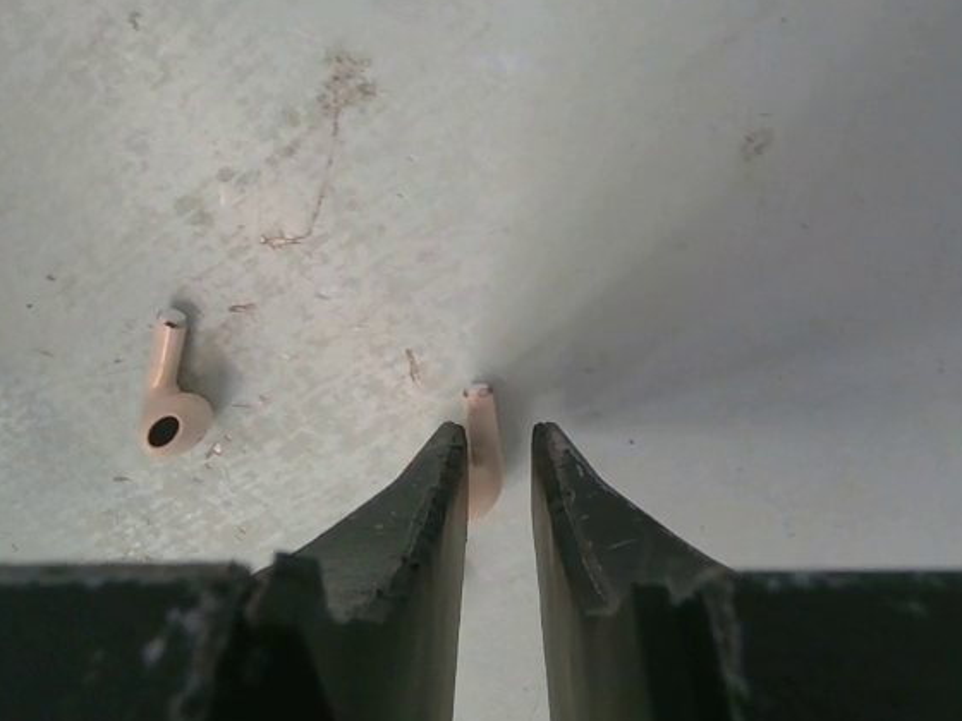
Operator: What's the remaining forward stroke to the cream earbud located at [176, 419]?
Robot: about 0.005 meters
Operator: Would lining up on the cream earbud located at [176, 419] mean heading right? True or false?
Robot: false
